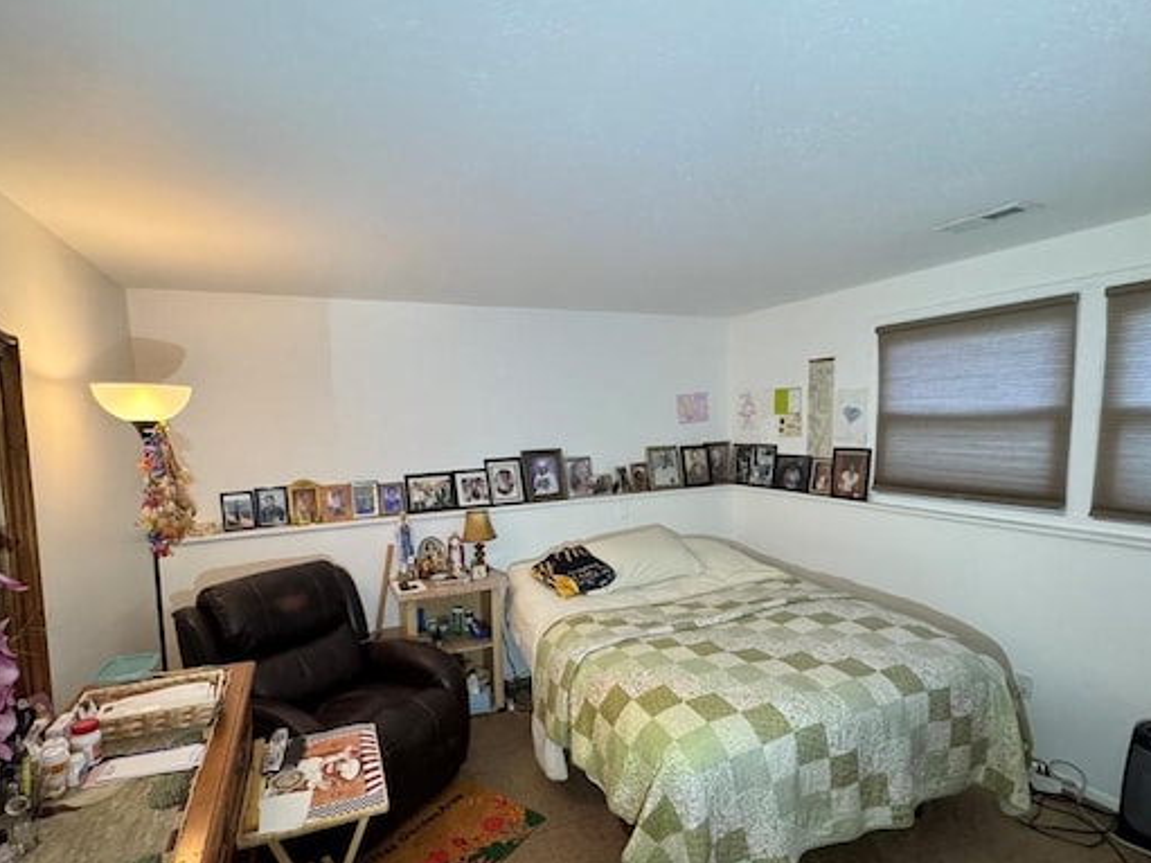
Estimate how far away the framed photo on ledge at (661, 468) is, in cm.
409.8
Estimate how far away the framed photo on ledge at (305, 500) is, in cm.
321.5
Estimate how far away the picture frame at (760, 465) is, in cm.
398.0
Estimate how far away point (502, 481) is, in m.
3.648
